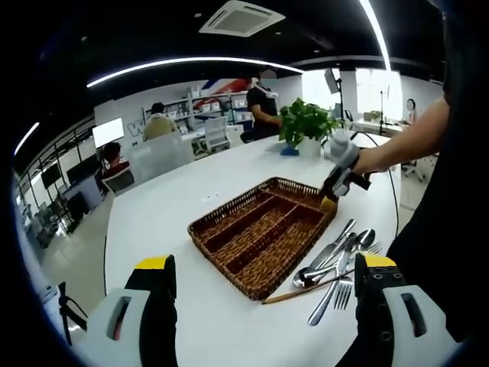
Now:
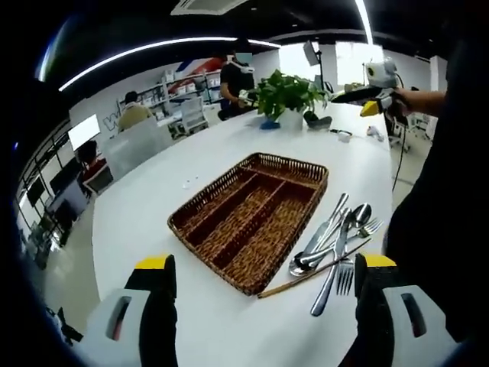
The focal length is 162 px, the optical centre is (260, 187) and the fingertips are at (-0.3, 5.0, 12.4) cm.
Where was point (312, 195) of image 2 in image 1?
[321, 218]
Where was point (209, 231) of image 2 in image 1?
[225, 242]
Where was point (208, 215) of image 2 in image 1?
[226, 227]
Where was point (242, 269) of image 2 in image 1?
[251, 277]
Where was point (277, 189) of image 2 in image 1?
[291, 211]
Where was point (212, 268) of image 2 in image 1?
[223, 273]
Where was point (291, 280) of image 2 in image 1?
[294, 291]
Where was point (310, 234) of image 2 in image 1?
[316, 253]
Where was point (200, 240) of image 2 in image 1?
[216, 248]
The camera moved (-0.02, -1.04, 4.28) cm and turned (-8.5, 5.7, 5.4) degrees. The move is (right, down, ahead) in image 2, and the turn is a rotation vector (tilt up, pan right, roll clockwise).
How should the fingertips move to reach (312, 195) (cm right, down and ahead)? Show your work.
In image 1: (321, 218)
Lens distortion: small
Corrected for the turn = (321, 218) rotated by (8.5, -5.7, -5.4) degrees = (304, 188)
Parallax in x = 304 - 312 = -8 px, too small to triangulate
Depth by eye ≈ 35.7 cm
Right of the camera ≈ 11.9 cm
Down from the camera ≈ 1.7 cm
Offset = (right, down, depth) - fingertips = (11.9, 1.7, 35.7) - (-0.3, 5.0, 12.4) = (12.2, -3.3, 23.3) cm
Between the fingers? no
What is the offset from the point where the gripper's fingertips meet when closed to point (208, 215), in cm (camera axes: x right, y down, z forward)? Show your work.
In image 1: (226, 227)
Lens distortion: small
Corrected for the turn = (226, 227) rotated by (8.5, -5.7, -5.4) degrees = (213, 207)
Parallax in y = 207 - 215 = -8 px, too small to triangulate
Depth by eye ≈ 33.2 cm
Right of the camera ≈ -11.0 cm
Down from the camera ≈ 5.9 cm
Offset = (right, down, depth) - fingertips = (-11.0, 5.9, 33.2) - (-0.3, 5.0, 12.4) = (-10.7, 0.9, 20.8) cm
Between the fingers? no
